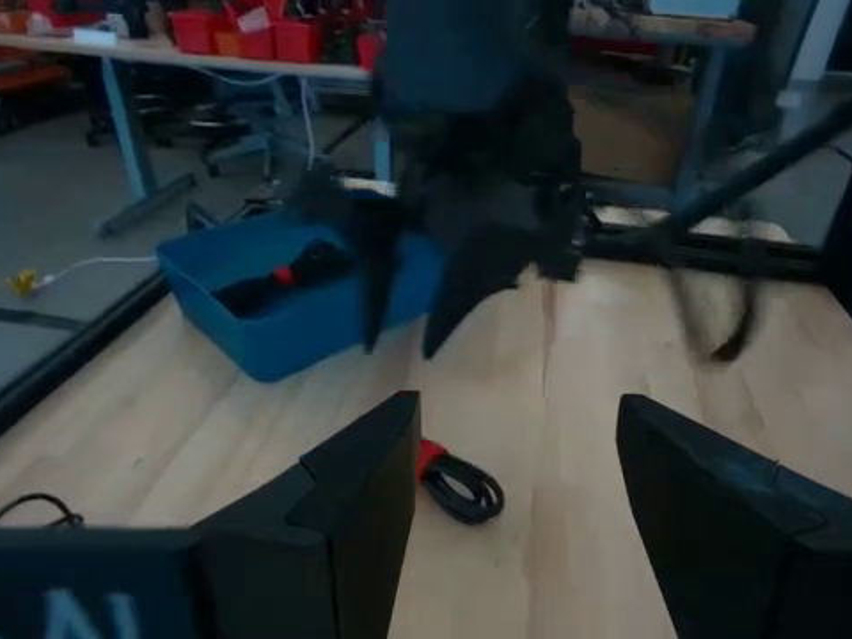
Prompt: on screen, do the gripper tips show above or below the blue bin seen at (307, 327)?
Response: Below.

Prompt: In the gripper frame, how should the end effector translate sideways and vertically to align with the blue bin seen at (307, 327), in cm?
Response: Left: 15.3 cm; down: 11.0 cm.

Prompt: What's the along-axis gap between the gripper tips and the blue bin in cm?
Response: About 35.6 cm.

